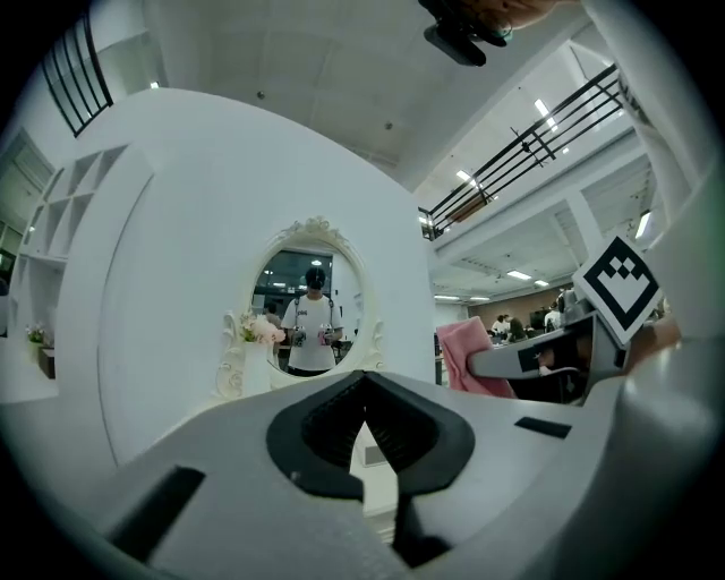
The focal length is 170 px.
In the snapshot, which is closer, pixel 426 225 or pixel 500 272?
pixel 426 225

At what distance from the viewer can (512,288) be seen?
502.6 cm

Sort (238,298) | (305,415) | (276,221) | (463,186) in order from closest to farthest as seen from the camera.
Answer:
(305,415) → (238,298) → (276,221) → (463,186)

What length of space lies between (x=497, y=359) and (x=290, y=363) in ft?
2.073

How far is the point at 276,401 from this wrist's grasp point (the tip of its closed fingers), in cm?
6.4

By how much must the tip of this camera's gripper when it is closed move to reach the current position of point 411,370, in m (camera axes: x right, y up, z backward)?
(0.226, -0.343, -0.625)

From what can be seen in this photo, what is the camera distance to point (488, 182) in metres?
2.332

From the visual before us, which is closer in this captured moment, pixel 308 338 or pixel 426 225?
pixel 308 338

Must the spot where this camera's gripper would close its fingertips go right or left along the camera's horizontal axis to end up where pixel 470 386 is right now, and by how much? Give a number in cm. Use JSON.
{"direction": "right", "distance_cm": 11.0}

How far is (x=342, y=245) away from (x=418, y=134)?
4875 millimetres

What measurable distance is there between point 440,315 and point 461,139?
4.772 m

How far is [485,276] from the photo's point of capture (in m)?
4.185

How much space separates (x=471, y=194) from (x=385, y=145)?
2834 mm

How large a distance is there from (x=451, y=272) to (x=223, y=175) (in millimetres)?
4426

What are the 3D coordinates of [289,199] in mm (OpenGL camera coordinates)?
(-338, 407, -717)

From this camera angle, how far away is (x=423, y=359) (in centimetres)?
77.8

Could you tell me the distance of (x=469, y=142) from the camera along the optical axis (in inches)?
115.18

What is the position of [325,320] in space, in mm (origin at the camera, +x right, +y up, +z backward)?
(-147, -137, -680)

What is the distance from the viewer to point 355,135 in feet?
12.008

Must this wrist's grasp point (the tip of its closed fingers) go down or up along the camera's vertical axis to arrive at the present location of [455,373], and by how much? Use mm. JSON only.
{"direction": "down", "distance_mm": 43}

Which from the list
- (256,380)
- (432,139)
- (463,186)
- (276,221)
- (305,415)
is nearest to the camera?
(305,415)

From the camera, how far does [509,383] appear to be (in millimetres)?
128

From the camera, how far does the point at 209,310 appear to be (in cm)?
50.2

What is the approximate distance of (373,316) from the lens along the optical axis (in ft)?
2.389

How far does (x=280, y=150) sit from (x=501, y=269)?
5.469 m

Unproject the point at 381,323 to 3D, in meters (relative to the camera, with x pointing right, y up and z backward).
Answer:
(0.084, -0.159, -0.725)
